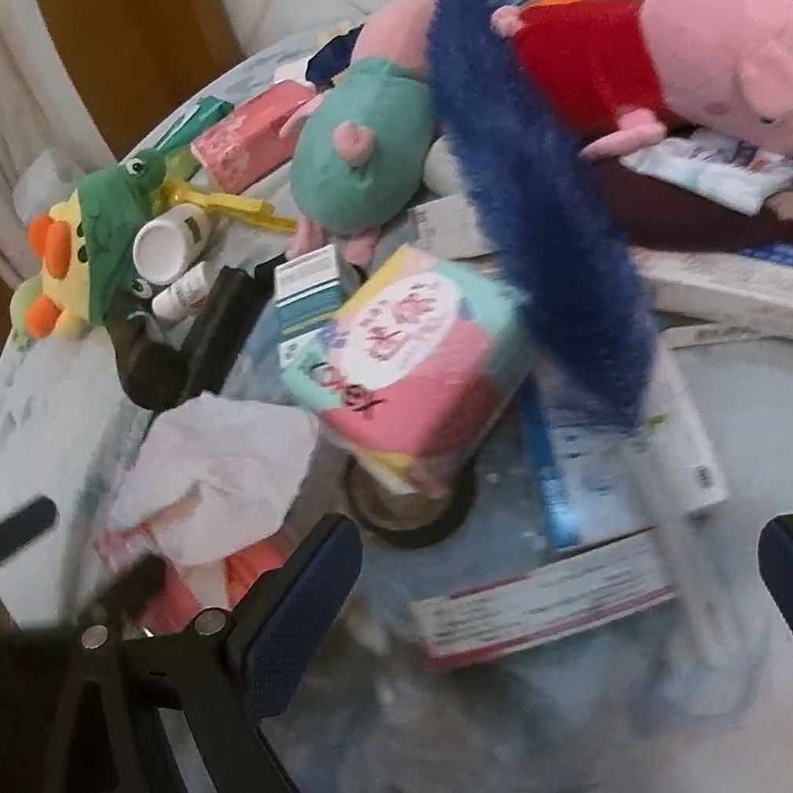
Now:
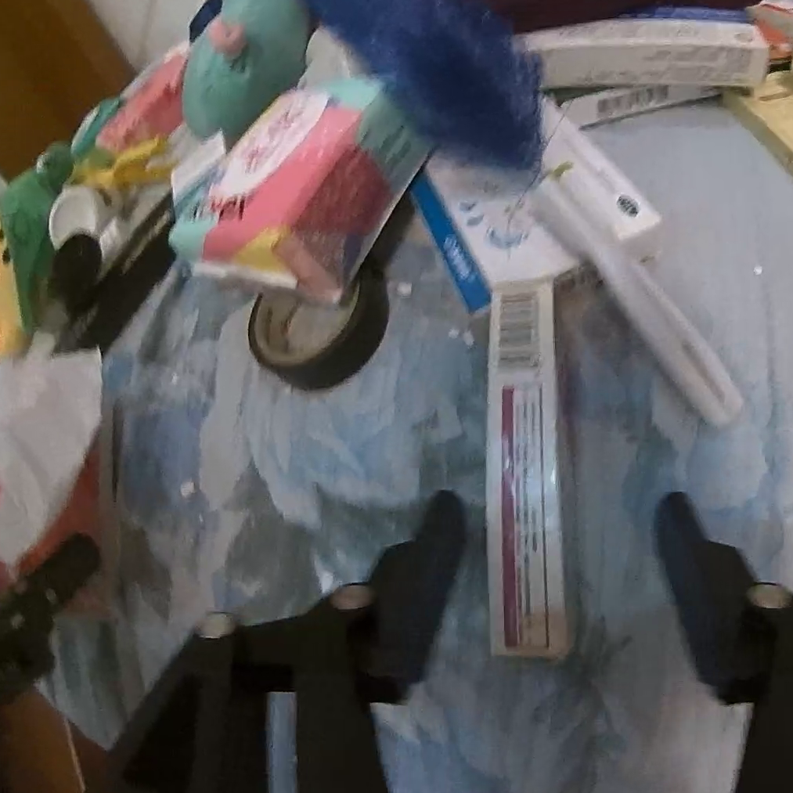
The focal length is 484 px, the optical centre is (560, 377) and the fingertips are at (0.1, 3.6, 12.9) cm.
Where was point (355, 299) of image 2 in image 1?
[451, 492]
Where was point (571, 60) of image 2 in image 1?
[687, 295]
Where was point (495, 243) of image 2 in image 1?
[586, 486]
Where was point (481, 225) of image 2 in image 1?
[577, 463]
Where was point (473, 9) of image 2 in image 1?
[612, 229]
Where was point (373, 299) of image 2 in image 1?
[465, 486]
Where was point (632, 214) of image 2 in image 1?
[705, 487]
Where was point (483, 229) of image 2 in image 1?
[578, 468]
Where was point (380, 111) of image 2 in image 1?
[509, 336]
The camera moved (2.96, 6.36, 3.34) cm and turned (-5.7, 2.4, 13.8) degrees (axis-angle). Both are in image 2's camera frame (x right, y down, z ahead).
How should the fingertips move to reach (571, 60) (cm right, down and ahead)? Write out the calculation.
Same point in image 1: (687, 295)
Lens distortion: too large to triangulate
Estimated depth ≈ 16.9 cm
Right of the camera ≈ 0.5 cm
Down from the camera ≈ -13.1 cm
From the fingertips = (right, down, depth) - fingertips = (0.5, -13.1, 16.9) - (0.1, 3.6, 12.9) = (0.4, -16.7, 4.0) cm
Between the fingers? no
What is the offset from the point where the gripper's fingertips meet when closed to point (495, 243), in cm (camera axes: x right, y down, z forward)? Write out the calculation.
Same point in image 1: (586, 486)
Lens distortion: small
With the camera's turn undone = (586, 486) rotated by (5.7, -2.4, -13.8) degrees = (585, 430)
Disparity in y = 430 - 243 = 187 px
Pixels from centre = 430 - 377 = 53 px
Depth = (focal length × move down - pixels from centre × move ahead) / disparity = (484 × 6.36 - 53 × 3.34) / 187 = (3078.24 - 177.02) / 187 = 2901.22 / 187 = 15.5 cm
Right of the camera ≈ -2.2 cm
Down from the camera ≈ -4.5 cm
From the fingertips = (right, down, depth) - fingertips = (-2.2, -4.5, 15.5) - (0.1, 3.6, 12.9) = (-2.3, -8.1, 2.6) cm
Between the fingers? no
